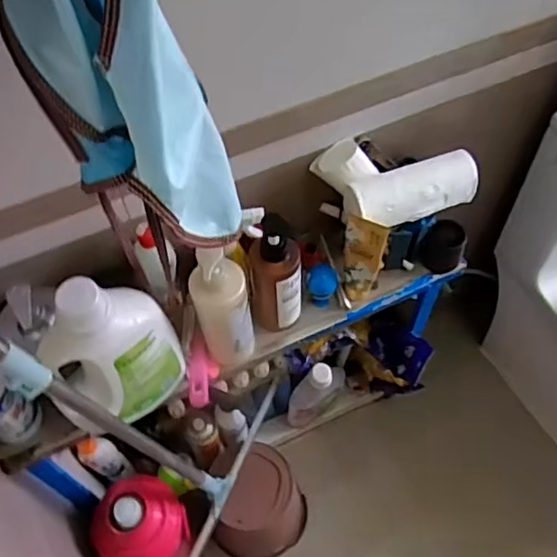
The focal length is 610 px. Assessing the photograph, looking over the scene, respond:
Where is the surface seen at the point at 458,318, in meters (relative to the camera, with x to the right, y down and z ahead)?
(0.438, 0.097, 1.483)

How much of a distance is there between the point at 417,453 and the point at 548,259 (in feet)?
2.258

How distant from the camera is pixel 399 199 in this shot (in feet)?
2.628

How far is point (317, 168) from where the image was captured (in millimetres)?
830

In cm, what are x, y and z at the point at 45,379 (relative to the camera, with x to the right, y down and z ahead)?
(-24.7, 10.7, 64.5)

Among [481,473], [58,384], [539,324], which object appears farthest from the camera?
[481,473]

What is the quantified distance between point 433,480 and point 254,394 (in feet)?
2.059

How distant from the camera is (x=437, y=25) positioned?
2.483ft

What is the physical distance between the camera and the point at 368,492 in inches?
63.29

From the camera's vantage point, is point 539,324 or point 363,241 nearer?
point 363,241

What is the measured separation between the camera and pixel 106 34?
12.62 inches

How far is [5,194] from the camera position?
67.7 cm

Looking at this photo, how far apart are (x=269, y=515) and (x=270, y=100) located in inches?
30.35

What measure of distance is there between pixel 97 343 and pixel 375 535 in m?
1.216

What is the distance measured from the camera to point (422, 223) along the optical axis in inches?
34.91

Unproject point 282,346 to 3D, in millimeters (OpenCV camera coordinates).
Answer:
(5, 102, 909)

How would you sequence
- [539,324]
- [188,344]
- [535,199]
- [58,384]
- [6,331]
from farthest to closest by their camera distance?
[539,324]
[535,199]
[188,344]
[6,331]
[58,384]

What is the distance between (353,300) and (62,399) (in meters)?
0.430

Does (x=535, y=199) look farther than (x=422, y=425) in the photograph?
No

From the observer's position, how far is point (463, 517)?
158.3cm

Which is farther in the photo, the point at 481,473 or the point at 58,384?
the point at 481,473

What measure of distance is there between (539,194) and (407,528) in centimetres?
97.5

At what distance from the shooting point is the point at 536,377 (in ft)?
4.749
